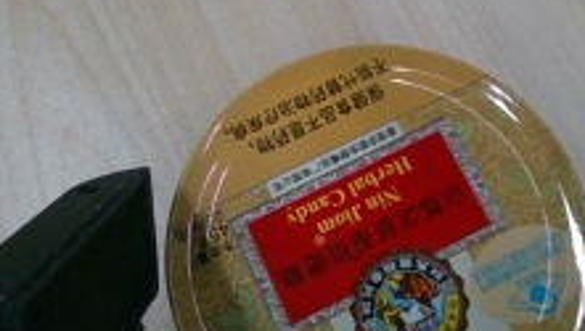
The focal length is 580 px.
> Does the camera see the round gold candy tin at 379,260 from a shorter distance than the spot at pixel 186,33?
Yes
